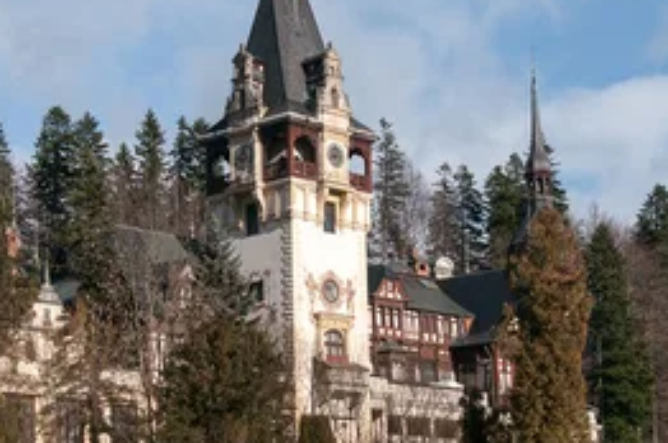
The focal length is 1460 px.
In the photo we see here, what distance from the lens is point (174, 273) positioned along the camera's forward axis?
5479 cm

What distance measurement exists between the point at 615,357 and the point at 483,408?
21.9 meters

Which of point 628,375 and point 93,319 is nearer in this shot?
point 93,319

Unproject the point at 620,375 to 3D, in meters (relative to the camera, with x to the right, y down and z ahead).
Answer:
(12.21, 6.57, 62.04)

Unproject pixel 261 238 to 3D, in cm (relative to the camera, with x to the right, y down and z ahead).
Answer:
(-292, 67, 5848)

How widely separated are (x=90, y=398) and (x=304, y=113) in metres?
24.7

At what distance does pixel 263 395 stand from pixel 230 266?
7.90 metres

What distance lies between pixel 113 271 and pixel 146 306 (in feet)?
11.8

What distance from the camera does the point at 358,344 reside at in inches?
2326

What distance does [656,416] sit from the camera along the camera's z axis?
3033 inches

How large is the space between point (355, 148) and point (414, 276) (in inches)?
654

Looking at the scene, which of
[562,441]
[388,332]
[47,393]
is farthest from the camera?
[388,332]

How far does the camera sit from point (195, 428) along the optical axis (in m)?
34.4

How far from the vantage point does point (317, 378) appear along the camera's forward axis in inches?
1516

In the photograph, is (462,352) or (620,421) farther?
(462,352)

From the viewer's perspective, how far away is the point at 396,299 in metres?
71.2

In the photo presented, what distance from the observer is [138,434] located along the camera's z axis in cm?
3943

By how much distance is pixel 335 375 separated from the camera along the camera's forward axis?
52466 millimetres

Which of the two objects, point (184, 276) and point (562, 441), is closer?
point (562, 441)

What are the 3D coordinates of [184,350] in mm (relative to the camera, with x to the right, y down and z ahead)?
(-3650, 3152, 35615)

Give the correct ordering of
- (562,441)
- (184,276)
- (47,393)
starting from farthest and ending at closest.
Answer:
(184,276), (562,441), (47,393)

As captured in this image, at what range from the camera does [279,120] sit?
191ft

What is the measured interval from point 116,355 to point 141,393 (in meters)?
2.01
